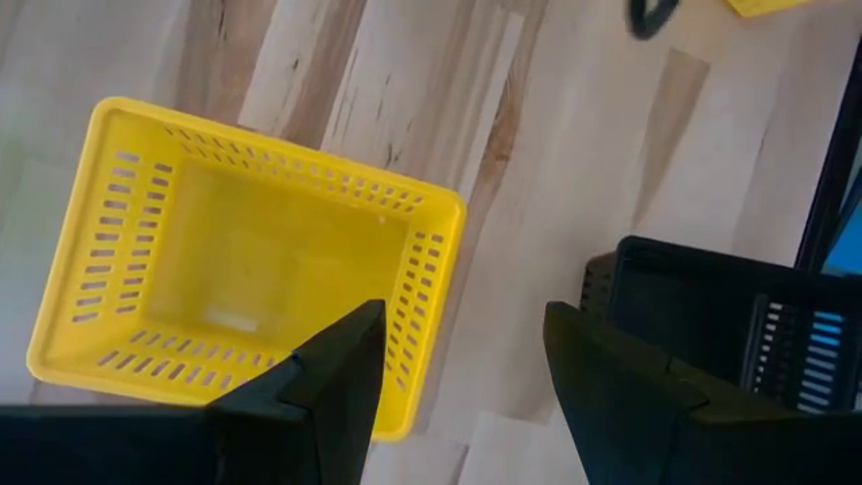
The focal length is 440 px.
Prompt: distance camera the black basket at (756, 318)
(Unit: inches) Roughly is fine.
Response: The image puts the black basket at (756, 318) at a depth of 11 inches.

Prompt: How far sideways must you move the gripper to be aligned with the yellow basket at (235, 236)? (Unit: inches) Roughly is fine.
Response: To line the gripper up with the yellow basket at (235, 236), it needs to move 5 inches to the left.

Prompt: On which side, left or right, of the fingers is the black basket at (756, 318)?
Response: Measured against the claw, the black basket at (756, 318) lies right.

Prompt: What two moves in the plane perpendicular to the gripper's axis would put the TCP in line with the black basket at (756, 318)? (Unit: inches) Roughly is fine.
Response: The in-plane displacement from the gripper axis to the black basket at (756, 318) amounts to 8 inches to the right and 3 inches down.

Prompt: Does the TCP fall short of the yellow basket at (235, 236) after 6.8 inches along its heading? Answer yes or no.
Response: no

